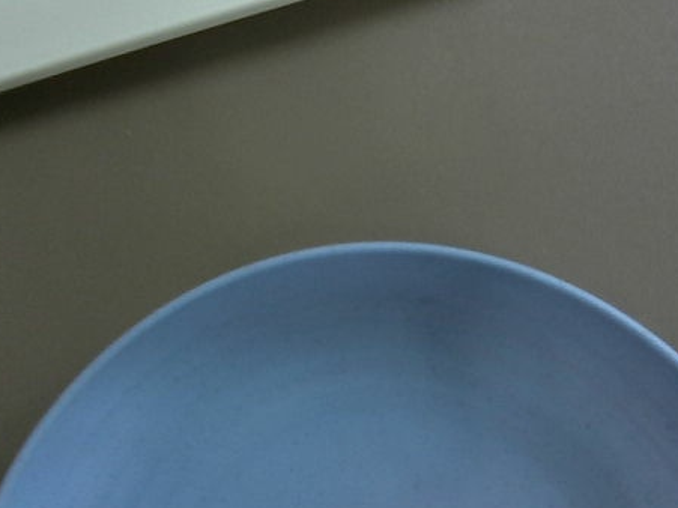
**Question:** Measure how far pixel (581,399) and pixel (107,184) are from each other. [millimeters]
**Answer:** It's about 161mm.

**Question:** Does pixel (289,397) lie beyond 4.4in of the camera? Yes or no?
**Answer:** Yes

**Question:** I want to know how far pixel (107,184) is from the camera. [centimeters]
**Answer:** Estimated at 22.9cm.

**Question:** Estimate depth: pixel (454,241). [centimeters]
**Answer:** Pixel (454,241) sits about 21.8cm away.

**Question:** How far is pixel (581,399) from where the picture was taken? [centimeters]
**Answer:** About 19.7cm.

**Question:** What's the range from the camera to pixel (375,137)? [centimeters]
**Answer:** Roughly 22.4cm.

